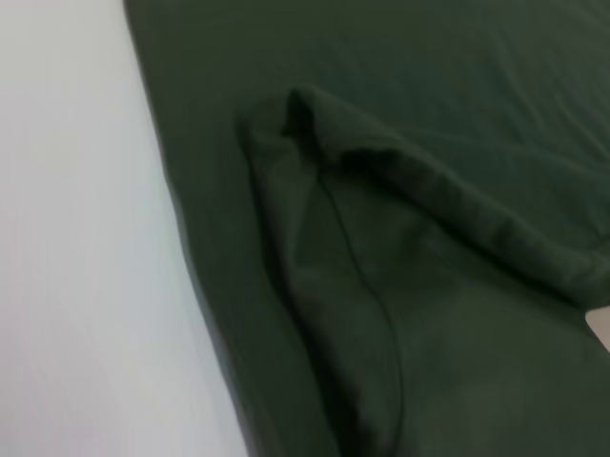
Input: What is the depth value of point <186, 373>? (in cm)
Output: About 19.7 cm.
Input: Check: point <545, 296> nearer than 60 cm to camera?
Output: Yep.
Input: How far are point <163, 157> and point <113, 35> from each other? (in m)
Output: About 0.072 m.
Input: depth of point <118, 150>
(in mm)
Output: About 236 mm.
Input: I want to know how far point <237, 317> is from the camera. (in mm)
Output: About 215 mm.
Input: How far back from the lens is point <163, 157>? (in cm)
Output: About 24.1 cm.
